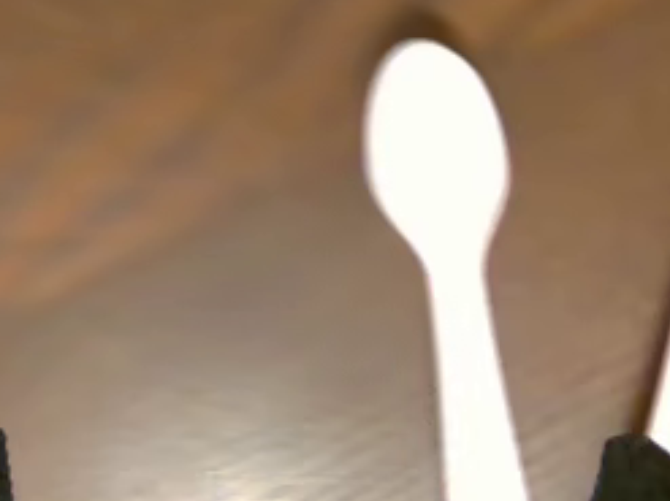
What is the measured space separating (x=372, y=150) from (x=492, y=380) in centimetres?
7.1

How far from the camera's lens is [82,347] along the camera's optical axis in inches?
9.69

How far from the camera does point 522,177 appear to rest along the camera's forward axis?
23.7 centimetres

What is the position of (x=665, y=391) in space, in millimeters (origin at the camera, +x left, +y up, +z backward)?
(-89, -38, -246)

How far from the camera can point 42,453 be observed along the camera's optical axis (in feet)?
0.825

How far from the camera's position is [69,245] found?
0.241 meters

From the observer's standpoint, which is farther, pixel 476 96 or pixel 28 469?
pixel 28 469

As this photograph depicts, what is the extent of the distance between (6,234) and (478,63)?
0.137 m

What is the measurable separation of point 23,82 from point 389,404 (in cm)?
13.4

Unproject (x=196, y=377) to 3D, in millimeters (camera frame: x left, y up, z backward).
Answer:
(39, -35, -247)

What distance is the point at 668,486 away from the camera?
0.270 ft

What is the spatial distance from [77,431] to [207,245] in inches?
2.58

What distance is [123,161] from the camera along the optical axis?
0.237m

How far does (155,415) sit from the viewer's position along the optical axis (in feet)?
0.818

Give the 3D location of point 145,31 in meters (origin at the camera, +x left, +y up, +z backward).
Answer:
(0.051, 0.059, -0.231)

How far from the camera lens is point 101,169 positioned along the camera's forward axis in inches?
9.34

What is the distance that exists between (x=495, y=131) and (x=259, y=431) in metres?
0.105

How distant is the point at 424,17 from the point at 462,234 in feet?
0.193

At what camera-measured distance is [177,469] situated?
0.252 m
